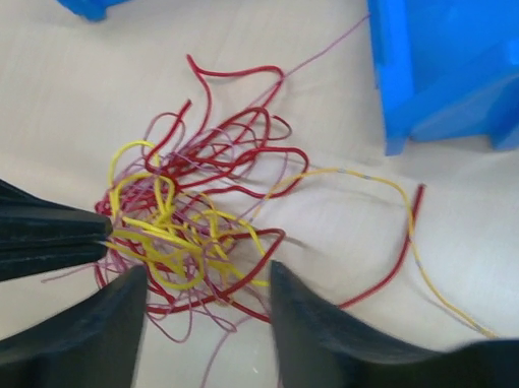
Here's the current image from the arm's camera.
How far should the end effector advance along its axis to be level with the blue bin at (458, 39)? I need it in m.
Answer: About 0.156 metres.
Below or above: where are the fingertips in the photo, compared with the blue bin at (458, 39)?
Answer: In the photo, the fingertips are below the blue bin at (458, 39).
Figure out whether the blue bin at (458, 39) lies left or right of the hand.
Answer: Right, judging by the image.
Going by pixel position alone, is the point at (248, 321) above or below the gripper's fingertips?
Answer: The point at (248, 321) appears below the gripper's fingertips in the 2D image.
